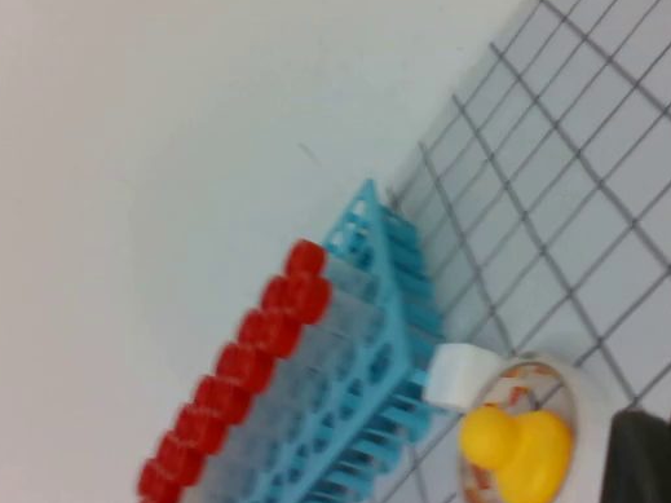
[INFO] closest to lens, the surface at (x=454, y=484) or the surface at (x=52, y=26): the surface at (x=454, y=484)
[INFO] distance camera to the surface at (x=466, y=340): 470 mm
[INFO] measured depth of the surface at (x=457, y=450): 434 mm
